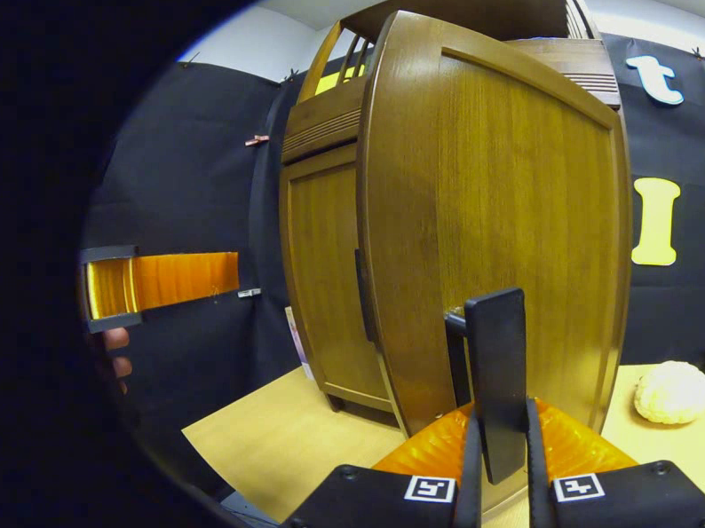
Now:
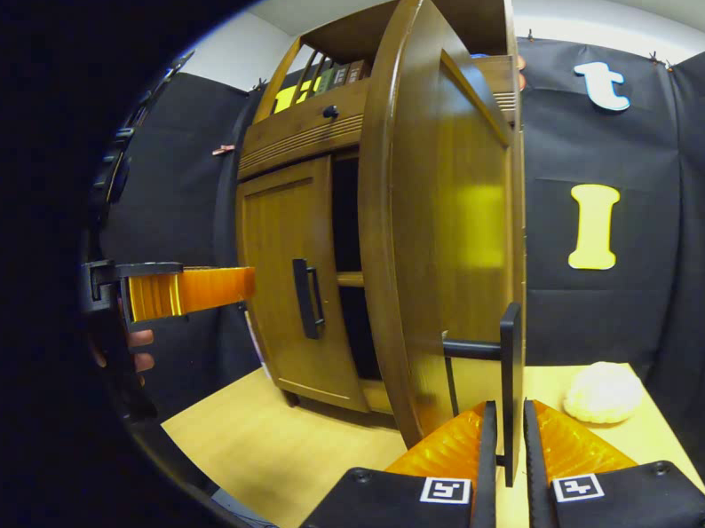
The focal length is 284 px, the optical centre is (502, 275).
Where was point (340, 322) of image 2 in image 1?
hidden
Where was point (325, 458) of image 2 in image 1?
hidden
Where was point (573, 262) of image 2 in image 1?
[635, 257]
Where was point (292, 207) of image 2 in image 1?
[353, 188]
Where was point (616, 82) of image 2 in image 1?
[668, 76]
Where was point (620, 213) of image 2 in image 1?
[680, 208]
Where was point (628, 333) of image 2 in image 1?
[684, 331]
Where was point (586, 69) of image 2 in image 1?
[637, 62]
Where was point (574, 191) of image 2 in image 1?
[637, 184]
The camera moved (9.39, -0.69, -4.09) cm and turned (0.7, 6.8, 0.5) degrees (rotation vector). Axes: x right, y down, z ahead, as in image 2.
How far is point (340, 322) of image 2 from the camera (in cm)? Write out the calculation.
Match in image 1: hidden, so can't triangulate
Depth by eye ~ 40.7 cm
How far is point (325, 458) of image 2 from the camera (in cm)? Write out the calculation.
Match in image 1: hidden, so can't triangulate
Depth by eye ~ 37.1 cm
